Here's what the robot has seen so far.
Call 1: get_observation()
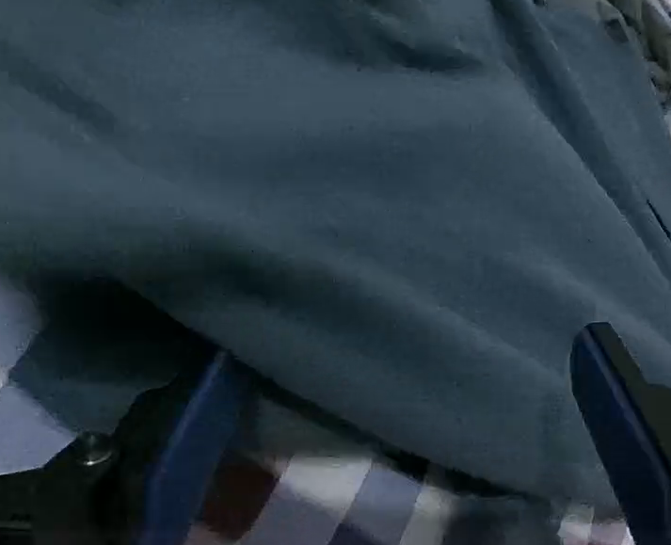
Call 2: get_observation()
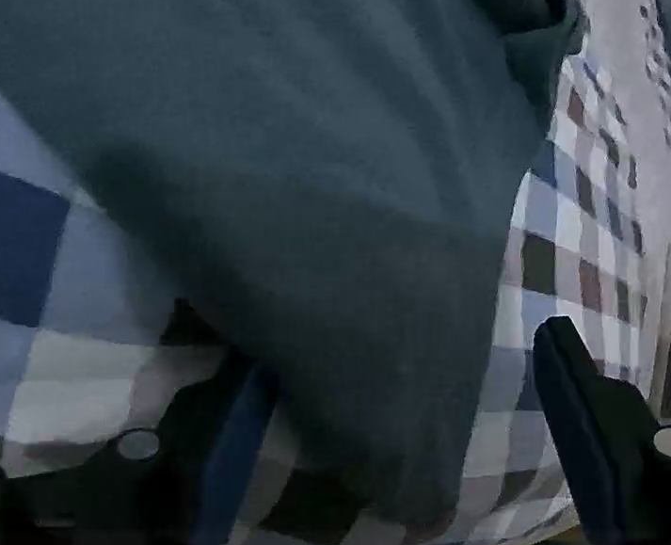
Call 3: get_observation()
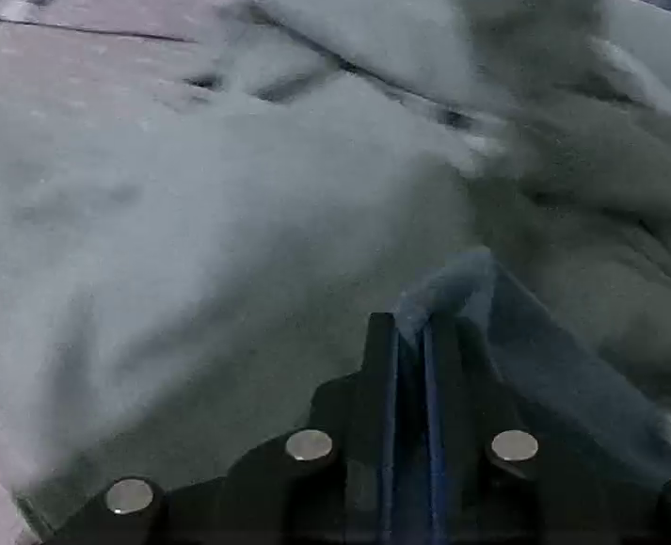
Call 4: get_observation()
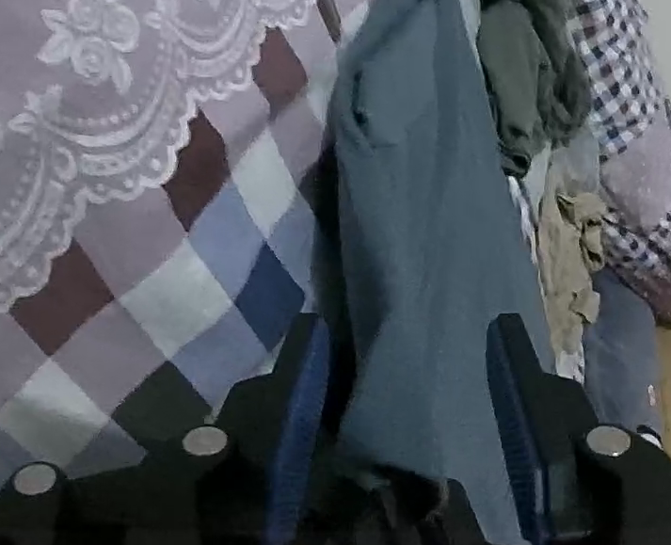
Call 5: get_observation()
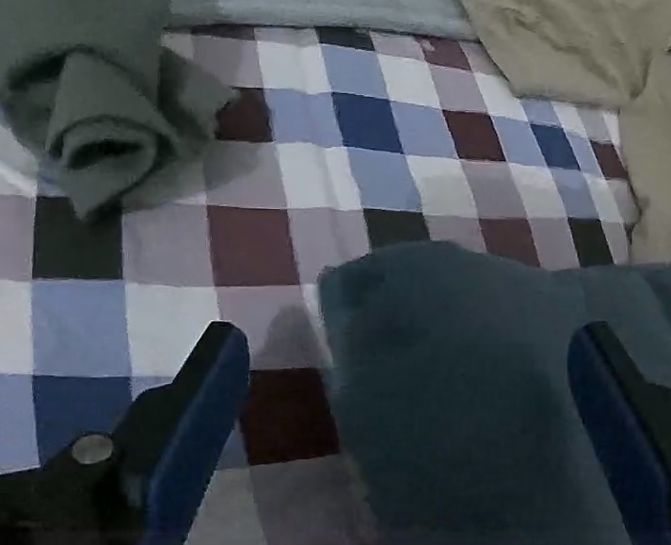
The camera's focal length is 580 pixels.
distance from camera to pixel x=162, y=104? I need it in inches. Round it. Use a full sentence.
The picture puts pixel x=162, y=104 at a depth of 6 in.
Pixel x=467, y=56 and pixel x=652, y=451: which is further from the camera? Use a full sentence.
For pixel x=467, y=56 versus pixel x=652, y=451, the deeper object is pixel x=467, y=56.
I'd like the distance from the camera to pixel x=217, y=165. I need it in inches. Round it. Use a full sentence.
The estimated depth of pixel x=217, y=165 from the camera is 7 in.
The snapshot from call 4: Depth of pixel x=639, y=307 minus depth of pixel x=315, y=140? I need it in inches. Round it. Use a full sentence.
Along the viewing axis, pixel x=639, y=307 lies beyond pixel x=315, y=140 by 45 in.
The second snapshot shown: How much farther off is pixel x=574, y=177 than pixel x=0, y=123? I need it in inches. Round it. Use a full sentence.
Relative to pixel x=0, y=123, pixel x=574, y=177 is further back by 7 in.
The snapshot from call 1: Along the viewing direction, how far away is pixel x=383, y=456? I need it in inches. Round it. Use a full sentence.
Pixel x=383, y=456 sits 7 in from the camera.
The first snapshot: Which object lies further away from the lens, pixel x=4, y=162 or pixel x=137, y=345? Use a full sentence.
Between pixel x=4, y=162 and pixel x=137, y=345, the one lying at greater depth is pixel x=137, y=345.
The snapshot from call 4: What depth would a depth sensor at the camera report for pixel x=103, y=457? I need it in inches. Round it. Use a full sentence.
Seen from the camera, pixel x=103, y=457 lies at a depth of 6 in.
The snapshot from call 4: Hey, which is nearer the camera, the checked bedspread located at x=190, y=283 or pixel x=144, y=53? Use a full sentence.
Looking at the checked bedspread located at x=190, y=283 and pixel x=144, y=53, the camera sits closer to pixel x=144, y=53.
